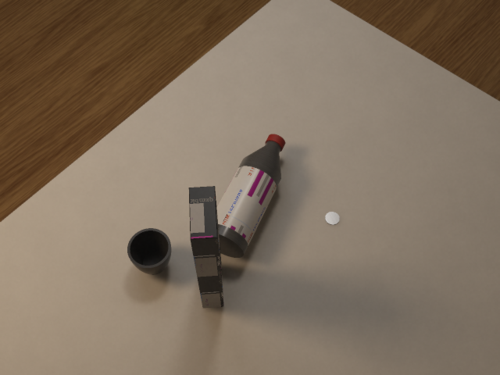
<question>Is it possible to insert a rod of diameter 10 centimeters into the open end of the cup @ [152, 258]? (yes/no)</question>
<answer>No</answer>
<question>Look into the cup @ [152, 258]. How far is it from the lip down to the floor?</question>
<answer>Roughly 5 centimeters</answer>
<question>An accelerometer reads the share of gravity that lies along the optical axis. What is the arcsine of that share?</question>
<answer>Roughly 60°</answer>
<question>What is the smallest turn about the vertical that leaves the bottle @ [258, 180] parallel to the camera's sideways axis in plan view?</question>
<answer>Roughly 66°</answer>
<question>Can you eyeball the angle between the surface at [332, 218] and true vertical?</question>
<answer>Roughly 90°</answer>
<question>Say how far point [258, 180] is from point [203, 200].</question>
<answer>Roughly 22 centimeters</answer>
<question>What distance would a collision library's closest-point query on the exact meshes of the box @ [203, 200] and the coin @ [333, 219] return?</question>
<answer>Roughly 18 centimeters</answer>
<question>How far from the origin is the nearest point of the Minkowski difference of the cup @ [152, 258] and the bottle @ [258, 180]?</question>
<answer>Roughly 5 centimeters</answer>
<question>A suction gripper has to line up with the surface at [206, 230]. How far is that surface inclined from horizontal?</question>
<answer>Roughly 0°</answer>
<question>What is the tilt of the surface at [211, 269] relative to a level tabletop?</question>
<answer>Roughly 90°</answer>
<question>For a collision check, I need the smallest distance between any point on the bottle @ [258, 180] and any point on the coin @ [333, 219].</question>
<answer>Roughly 9 centimeters</answer>
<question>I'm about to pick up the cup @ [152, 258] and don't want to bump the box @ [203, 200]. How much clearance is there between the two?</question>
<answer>Roughly 4 centimeters</answer>
